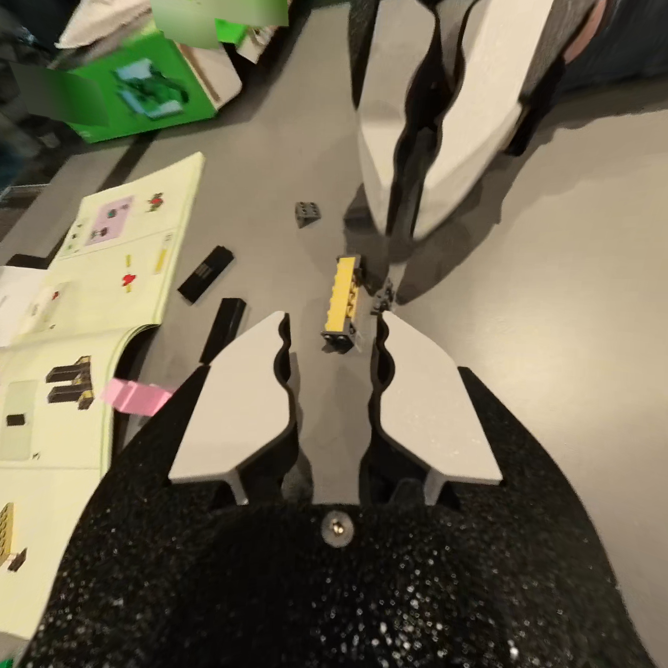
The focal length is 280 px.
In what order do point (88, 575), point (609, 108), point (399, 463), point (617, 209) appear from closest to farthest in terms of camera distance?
1. point (88, 575)
2. point (399, 463)
3. point (617, 209)
4. point (609, 108)

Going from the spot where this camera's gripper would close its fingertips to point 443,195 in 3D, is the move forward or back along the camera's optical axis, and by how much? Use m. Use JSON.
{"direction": "back", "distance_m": 0.026}

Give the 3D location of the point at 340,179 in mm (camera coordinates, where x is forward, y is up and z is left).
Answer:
(222, 123, -5)

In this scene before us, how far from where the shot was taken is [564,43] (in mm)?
95

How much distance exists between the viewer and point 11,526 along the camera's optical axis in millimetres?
184

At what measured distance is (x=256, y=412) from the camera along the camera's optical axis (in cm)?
7.6

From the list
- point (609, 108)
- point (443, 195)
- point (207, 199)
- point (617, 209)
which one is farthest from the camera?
point (207, 199)

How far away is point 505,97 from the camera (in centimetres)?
10.3

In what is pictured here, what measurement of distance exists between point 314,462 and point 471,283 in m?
0.13

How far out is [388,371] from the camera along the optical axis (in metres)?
0.10

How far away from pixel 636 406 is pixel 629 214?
10.0 cm

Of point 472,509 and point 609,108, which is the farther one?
point 609,108

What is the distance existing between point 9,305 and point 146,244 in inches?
7.16

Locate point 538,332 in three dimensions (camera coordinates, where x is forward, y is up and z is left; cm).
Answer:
(13.5, 0.1, -9.9)

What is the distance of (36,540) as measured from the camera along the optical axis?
0.571 ft

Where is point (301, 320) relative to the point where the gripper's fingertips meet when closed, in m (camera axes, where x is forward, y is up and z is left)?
(0.037, -0.001, 0.021)

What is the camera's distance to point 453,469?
0.208 ft

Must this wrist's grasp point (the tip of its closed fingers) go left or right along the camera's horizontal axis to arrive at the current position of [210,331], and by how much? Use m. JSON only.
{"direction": "left", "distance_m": 0.085}

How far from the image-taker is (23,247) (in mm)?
361

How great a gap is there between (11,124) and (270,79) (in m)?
3.57

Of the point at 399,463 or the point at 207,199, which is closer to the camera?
the point at 399,463

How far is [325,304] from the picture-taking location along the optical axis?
0.18 metres

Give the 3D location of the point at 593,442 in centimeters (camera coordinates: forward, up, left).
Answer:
(11.3, -4.4, -10.5)

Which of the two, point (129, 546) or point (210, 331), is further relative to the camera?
point (210, 331)

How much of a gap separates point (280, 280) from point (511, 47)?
0.16 m

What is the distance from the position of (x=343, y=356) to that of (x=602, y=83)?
24.0 cm

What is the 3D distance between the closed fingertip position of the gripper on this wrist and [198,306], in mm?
128
